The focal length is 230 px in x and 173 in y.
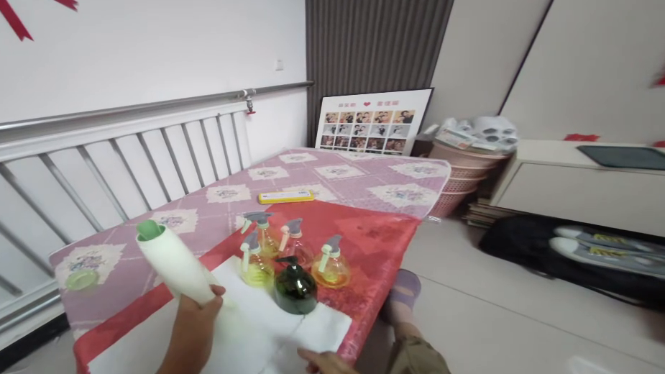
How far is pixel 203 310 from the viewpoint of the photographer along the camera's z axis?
299 millimetres

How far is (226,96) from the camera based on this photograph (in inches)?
37.11

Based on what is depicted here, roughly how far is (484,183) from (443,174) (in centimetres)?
47.6

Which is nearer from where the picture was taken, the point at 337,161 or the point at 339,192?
the point at 339,192

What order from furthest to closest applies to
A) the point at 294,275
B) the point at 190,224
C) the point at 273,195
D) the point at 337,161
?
the point at 337,161
the point at 273,195
the point at 190,224
the point at 294,275

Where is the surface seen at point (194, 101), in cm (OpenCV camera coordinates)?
(-52.6, -46.5, 77.4)

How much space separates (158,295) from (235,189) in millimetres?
619

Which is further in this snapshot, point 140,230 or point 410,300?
point 410,300

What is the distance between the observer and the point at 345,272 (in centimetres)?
55.6

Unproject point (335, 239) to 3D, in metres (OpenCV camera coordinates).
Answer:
(0.003, 0.143, 0.517)

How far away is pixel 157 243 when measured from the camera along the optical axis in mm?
309

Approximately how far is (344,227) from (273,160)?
0.77m

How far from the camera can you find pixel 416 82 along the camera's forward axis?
4.779 feet

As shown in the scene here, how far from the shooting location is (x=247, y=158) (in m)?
1.23

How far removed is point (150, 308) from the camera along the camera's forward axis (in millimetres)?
417

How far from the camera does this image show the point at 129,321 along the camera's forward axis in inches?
14.94

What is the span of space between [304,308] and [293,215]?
0.41 m

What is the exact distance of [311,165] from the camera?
4.217 feet

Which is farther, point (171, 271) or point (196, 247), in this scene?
point (196, 247)

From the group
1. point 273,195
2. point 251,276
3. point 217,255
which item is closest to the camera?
point 251,276

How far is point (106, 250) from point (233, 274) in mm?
455

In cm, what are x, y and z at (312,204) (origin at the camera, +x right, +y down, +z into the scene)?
(-7.5, 8.9, 90.9)

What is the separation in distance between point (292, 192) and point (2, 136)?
0.91m
